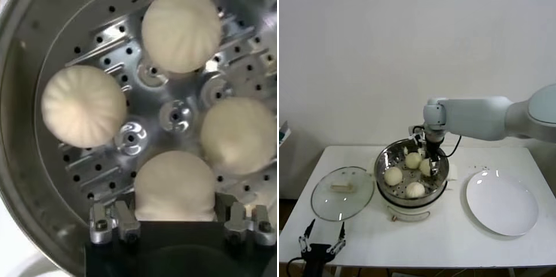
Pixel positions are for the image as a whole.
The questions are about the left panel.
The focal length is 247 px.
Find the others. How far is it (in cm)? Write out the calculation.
Position in the image: (84, 105)
Edge pixels: (45, 87), (120, 125)
Size in the image = √((120 − 45)² + (125 − 87)²) = 84 px
True size ≈ 7.1 cm
Depth = focal length × true size / size in the image = 247 × 7.1 / 84 = 20.9 cm
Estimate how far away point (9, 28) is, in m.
0.180
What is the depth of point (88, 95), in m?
0.210
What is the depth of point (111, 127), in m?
0.223
